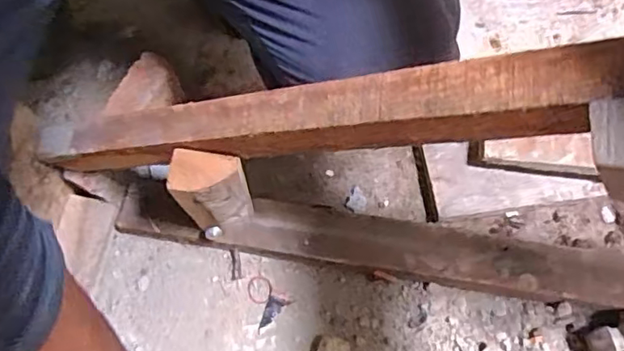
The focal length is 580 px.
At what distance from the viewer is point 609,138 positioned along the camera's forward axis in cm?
26.4

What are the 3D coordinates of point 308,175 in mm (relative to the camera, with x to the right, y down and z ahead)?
(-4, 0, 686)

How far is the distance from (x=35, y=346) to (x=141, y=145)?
179 mm

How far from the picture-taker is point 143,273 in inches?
25.51

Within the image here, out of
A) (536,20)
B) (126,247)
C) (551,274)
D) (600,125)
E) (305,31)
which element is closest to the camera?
(600,125)

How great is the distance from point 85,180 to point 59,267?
24.4 centimetres

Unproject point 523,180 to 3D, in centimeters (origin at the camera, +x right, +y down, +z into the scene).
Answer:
(24.4, 0.6, 66.5)

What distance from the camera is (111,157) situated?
513 millimetres

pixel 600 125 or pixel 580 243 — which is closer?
pixel 600 125

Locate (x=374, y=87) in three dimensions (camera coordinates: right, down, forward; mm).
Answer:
(38, -53, 349)

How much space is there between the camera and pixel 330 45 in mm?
415

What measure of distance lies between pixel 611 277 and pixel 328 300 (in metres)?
0.301

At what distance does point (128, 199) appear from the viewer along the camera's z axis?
650mm

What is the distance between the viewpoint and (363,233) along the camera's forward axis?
61.9 centimetres

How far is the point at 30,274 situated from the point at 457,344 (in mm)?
438

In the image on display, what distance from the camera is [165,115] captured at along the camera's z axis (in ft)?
1.518

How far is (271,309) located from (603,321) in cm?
35.8

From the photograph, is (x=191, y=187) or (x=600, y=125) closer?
(x=600, y=125)

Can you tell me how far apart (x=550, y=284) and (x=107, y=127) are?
18.29 inches

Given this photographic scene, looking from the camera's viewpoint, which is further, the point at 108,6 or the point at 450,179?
the point at 108,6

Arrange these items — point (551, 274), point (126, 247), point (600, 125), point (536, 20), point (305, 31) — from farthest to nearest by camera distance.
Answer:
point (536, 20), point (126, 247), point (551, 274), point (305, 31), point (600, 125)

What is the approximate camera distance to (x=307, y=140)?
39.5cm

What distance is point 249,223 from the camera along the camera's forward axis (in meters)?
0.620
